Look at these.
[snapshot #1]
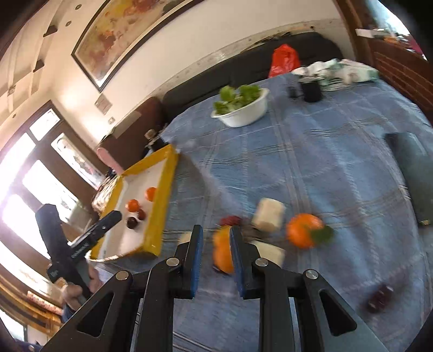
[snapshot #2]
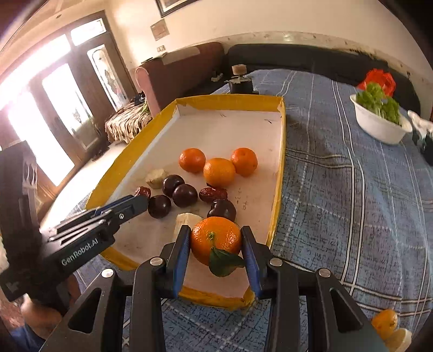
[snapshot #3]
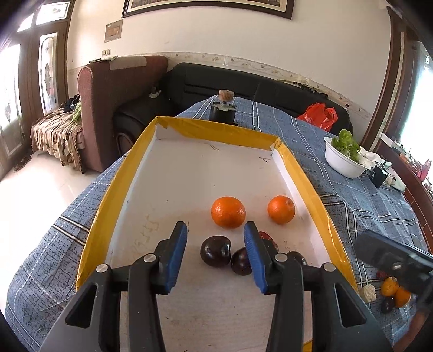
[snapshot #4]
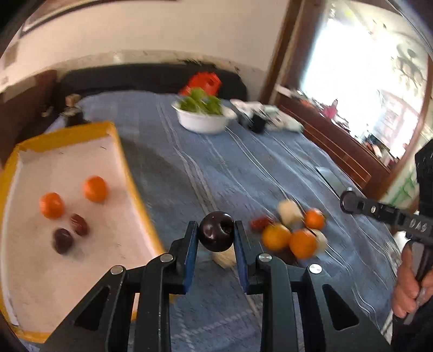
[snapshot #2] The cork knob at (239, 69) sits 12.5 inches from the camera.
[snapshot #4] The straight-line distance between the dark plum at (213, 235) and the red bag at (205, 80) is 43.7 inches.
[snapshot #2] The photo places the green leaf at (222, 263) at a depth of 3.8 inches.
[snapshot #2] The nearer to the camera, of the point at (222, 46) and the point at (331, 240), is the point at (331, 240).
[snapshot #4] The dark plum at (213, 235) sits 4.3 inches from the camera.
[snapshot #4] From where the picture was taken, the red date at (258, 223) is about 7.9 inches away.
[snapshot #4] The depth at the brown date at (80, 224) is 5.1 inches.
